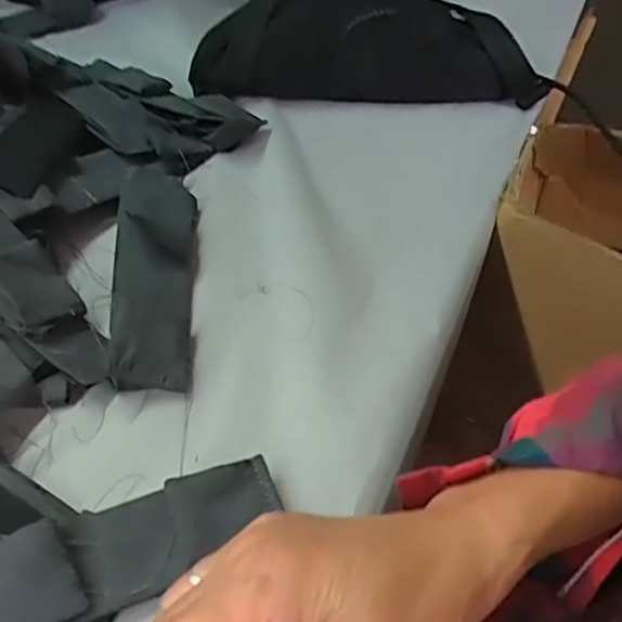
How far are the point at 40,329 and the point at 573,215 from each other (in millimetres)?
854

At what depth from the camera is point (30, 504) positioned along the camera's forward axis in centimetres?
32.5

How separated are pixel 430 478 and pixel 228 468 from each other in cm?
11.1

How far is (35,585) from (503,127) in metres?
0.519

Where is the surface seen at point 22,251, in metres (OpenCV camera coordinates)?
(-0.172, -0.035, 0.390)

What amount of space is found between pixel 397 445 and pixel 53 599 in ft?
0.609

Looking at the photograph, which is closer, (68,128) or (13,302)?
(13,302)

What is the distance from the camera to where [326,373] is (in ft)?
1.274

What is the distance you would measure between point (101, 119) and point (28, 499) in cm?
30.1

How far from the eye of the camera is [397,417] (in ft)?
1.224

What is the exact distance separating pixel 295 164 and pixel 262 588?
370 mm

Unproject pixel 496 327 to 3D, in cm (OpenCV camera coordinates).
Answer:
(16.0, 1.4, 56.2)

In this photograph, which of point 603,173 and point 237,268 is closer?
point 237,268

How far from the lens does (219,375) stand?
385mm

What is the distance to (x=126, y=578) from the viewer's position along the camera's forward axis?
11.76 inches

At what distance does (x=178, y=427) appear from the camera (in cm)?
36.8

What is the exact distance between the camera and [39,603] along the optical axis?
0.904ft

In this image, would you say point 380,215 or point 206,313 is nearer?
point 206,313

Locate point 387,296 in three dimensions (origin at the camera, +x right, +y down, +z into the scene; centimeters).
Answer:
(5.2, -1.0, 44.8)

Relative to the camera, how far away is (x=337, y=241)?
0.462 meters

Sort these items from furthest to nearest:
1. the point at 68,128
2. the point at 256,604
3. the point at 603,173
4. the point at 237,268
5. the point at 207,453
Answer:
the point at 603,173
the point at 68,128
the point at 237,268
the point at 207,453
the point at 256,604

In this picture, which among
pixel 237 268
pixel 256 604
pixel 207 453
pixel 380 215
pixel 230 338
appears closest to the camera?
pixel 256 604

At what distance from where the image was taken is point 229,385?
380mm
